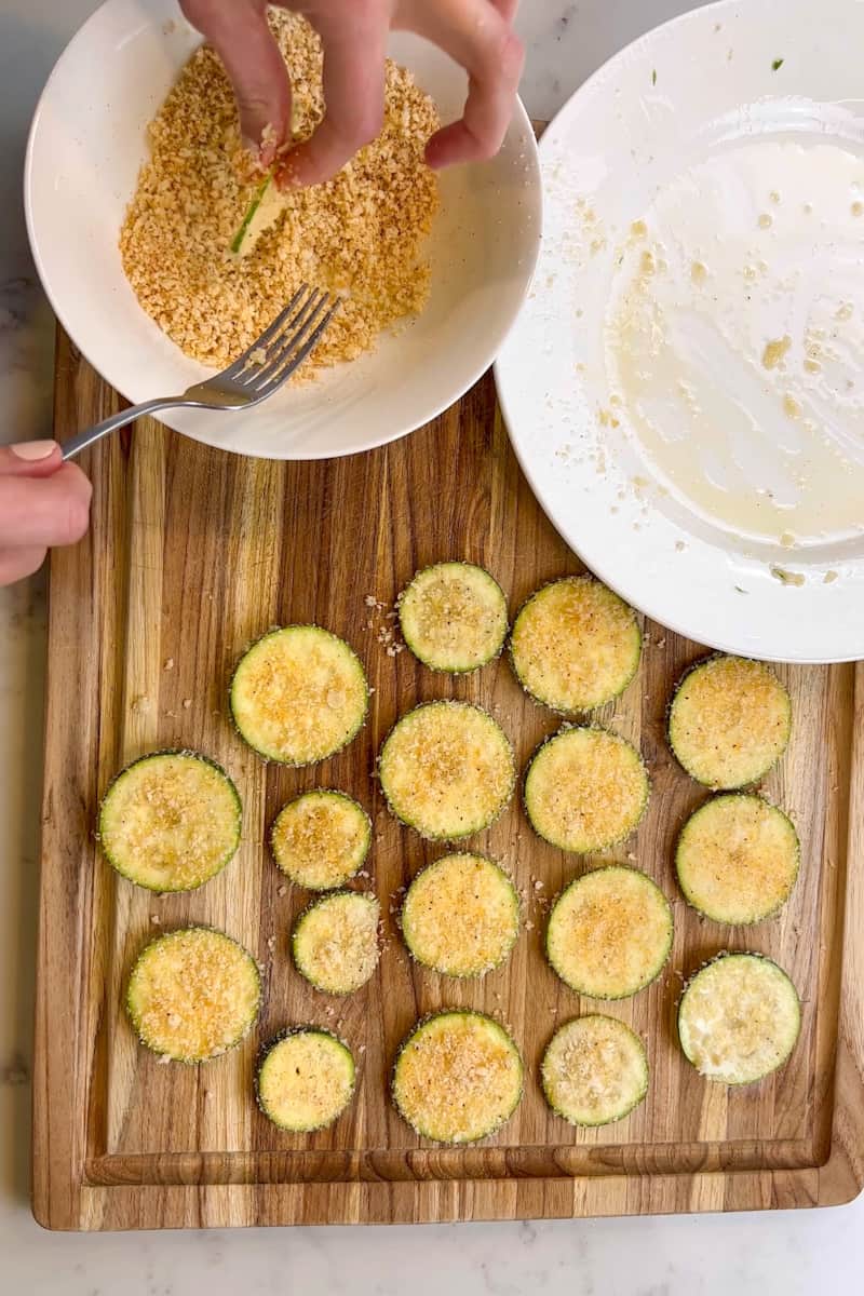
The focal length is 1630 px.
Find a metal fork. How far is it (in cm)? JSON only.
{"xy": [244, 369], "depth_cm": 62.7}
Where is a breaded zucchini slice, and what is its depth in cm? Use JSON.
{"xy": [170, 821], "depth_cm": 68.7}
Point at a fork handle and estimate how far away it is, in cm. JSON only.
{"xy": [112, 423], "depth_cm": 60.8}
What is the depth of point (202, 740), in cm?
69.7
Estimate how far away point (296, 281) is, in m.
0.64
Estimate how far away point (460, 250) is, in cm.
64.8
